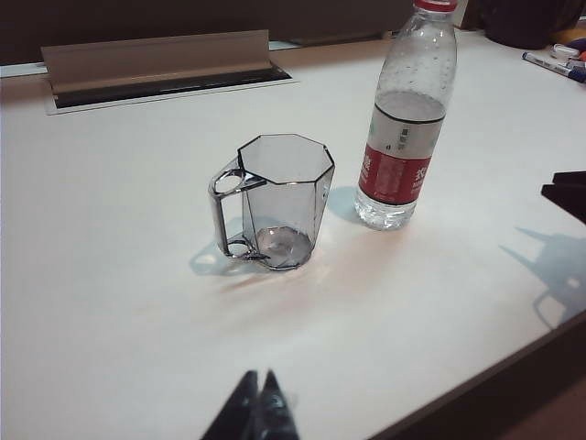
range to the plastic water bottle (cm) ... 35
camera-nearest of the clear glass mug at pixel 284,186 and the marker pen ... clear glass mug
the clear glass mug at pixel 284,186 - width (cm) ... 10
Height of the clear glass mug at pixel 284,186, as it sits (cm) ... 11
